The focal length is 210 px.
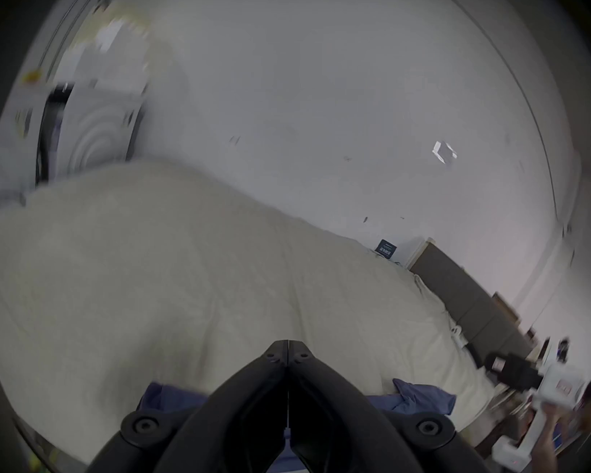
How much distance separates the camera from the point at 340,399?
53 mm

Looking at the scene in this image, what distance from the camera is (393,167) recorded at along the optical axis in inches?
49.39

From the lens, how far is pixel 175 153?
1041mm

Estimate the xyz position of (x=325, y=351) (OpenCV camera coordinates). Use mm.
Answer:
(68, 249, 399)

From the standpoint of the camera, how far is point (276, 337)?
37.2 cm

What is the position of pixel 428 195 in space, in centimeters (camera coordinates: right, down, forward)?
(103.6, -33.2, 137.4)

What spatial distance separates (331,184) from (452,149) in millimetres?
1073

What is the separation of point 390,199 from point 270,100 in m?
1.010

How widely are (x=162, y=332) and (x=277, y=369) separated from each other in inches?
11.24

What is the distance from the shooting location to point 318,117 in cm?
107.7

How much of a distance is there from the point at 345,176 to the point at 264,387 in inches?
51.46

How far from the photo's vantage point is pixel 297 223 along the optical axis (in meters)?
1.110

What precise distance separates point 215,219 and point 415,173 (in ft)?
4.446

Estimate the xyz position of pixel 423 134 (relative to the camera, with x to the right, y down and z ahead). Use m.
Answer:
(0.905, -0.739, 1.172)

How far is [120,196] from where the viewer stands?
47.2cm

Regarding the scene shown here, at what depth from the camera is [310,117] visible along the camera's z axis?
107.3 centimetres

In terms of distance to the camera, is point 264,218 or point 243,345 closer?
point 243,345

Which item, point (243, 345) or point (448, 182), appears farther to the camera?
point (448, 182)

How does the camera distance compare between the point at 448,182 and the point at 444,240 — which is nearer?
the point at 448,182

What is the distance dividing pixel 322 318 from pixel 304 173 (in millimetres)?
924

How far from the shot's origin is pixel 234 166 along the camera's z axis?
3.724 feet

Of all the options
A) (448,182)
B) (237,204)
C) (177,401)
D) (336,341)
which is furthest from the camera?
(448,182)

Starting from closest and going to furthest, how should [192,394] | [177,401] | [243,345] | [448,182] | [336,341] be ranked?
[177,401], [192,394], [243,345], [336,341], [448,182]
